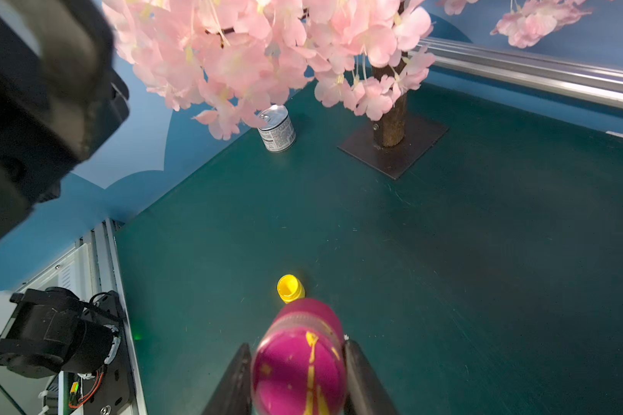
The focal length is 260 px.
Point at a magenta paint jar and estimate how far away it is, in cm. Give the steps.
Position in the image: (298, 368)
Edges: (252, 369), (344, 367)
Apparent size = √((344 - 252)² + (369 - 367)²) = 92 px
Real size ≈ 3.0 cm
Depth = focal length · real size / apparent size = 260 · 3.0 / 92 = 8.5 cm
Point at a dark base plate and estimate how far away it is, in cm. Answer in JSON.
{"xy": [393, 159], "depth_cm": 46.4}
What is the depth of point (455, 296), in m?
0.316
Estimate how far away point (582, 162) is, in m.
0.365
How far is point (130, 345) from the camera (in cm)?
40.9
